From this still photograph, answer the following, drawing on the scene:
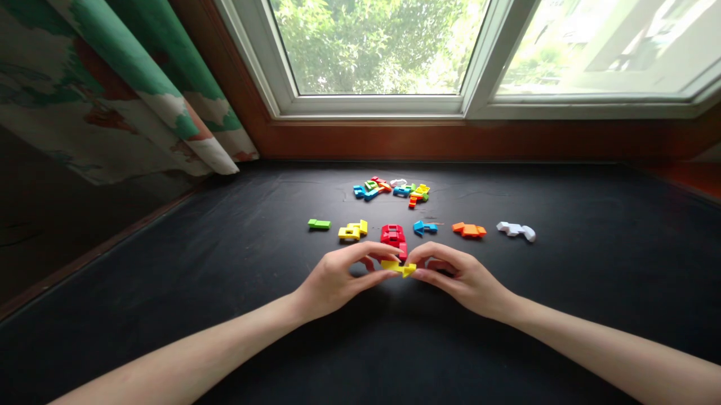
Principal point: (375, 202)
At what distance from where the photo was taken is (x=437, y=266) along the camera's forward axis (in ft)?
0.813

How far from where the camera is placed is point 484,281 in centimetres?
18.6

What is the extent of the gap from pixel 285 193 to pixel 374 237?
0.258 metres

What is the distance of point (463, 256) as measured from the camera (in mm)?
199

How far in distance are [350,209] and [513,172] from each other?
0.491 m

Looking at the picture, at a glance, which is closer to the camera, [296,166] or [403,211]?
[403,211]

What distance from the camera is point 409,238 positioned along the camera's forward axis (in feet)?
1.038

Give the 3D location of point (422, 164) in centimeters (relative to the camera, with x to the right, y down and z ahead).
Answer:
(14.9, -16.0, 55.8)

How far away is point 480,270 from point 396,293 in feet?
0.364

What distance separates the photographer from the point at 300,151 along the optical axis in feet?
1.813

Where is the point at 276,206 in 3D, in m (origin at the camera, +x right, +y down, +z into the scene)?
(-0.211, 0.012, 0.379)

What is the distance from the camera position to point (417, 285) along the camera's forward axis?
0.234m

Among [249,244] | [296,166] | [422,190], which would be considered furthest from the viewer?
[296,166]

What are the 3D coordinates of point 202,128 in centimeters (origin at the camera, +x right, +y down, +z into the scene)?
(-35.6, -20.3, 36.4)

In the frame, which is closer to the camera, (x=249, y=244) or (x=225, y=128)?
(x=249, y=244)

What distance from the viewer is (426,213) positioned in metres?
0.363

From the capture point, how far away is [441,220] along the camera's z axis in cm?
34.5

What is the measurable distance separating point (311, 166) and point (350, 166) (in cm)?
12.1

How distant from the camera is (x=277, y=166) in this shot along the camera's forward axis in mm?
557

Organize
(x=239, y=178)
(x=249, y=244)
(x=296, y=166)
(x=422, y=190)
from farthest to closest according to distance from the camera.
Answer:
(x=296, y=166)
(x=239, y=178)
(x=422, y=190)
(x=249, y=244)

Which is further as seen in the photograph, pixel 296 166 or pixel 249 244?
pixel 296 166

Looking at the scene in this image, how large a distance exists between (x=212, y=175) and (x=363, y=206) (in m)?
0.440

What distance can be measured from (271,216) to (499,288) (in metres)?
0.388
